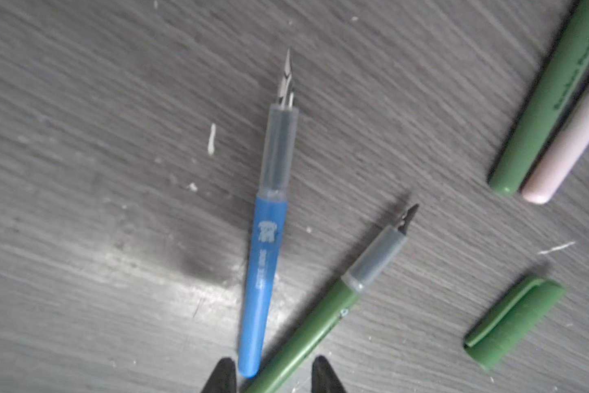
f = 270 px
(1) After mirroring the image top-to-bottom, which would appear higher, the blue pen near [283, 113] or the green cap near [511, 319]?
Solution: The green cap.
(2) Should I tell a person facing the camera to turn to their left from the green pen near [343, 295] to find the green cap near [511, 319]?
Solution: Yes.
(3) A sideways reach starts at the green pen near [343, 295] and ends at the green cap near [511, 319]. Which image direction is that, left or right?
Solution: Right.
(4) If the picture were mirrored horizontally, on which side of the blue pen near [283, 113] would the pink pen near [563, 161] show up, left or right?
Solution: Left.
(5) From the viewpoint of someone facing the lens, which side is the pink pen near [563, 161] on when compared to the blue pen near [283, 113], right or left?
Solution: Left.
